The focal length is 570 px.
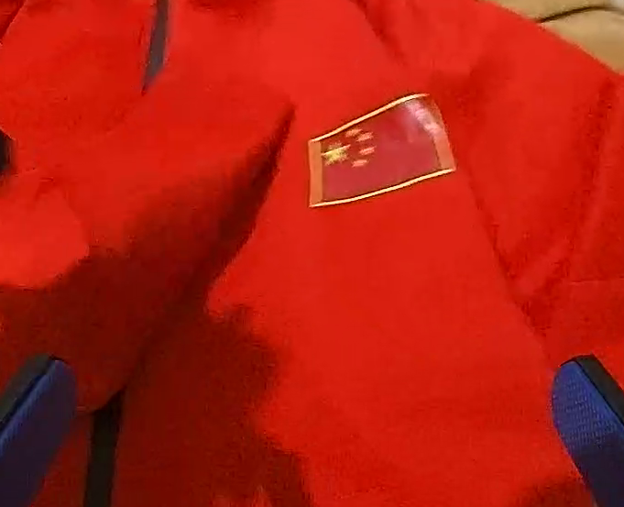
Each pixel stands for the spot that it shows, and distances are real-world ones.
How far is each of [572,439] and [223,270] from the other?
155mm

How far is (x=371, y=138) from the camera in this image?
0.229m

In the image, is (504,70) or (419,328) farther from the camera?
(504,70)

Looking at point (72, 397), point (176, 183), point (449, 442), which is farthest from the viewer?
point (176, 183)

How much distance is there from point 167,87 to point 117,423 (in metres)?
0.172

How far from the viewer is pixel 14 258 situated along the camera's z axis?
231 millimetres

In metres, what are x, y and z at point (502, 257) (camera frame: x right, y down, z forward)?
(0.069, 0.002, 0.195)

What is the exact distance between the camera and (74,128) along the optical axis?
27.9 centimetres

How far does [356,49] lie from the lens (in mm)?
246

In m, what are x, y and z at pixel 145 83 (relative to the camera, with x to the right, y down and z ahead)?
(-0.091, -0.091, 0.286)

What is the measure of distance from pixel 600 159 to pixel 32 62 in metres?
0.311

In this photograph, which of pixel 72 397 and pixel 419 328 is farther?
pixel 419 328

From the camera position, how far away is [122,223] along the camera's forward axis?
22.5 cm

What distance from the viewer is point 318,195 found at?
0.746 ft

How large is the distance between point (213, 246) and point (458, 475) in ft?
0.441

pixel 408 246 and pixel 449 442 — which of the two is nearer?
pixel 449 442

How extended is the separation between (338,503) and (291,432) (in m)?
0.030

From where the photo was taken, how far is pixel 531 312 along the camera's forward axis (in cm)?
18.0

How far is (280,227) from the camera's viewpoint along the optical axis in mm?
226

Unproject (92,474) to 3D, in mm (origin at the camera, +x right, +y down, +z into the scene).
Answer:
(-80, 83, 186)

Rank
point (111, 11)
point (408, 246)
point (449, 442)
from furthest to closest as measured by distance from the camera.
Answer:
point (111, 11) → point (408, 246) → point (449, 442)

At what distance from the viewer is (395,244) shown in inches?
8.05

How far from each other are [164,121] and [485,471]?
0.702ft
